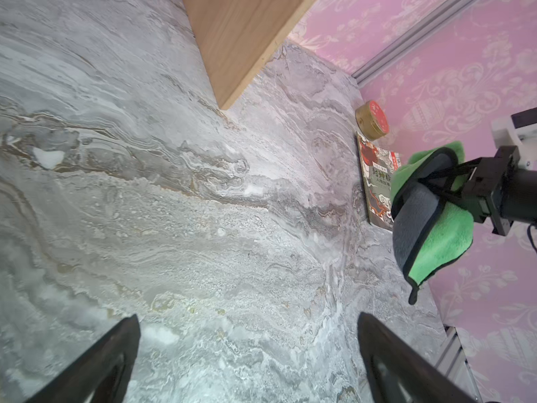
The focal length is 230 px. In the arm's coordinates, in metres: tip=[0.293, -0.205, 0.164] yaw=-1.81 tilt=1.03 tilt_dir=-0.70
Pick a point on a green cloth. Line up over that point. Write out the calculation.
Green cloth: pixel (449, 241)
Going straight down, the gripper lands at: (152, 313)
Gap right in the picture: about 0.327 m
Gap up in the picture: about 0.076 m
Picture right, in the arm's axes = (cos(yaw), sin(yaw)) = (cos(-1.81), sin(-1.81)) = (-0.237, -0.972)
Picture up, in the arm's axes = (-sin(yaw), cos(yaw)) = (0.972, -0.237)
Move = gap right * picture right + gap up * picture up = 0.327 * (-0.237, -0.972) + 0.076 * (0.972, -0.237) = (-0.004, -0.336) m
Goal = tip + move = (0.293, -0.205) + (-0.004, -0.336) = (0.289, -0.541) m
Length of the move = sqrt((-0.004)^2 + (-0.336)^2) = 0.336 m
Lined up to begin with (within 0.02 m)? 0.336 >= 0.02, so no
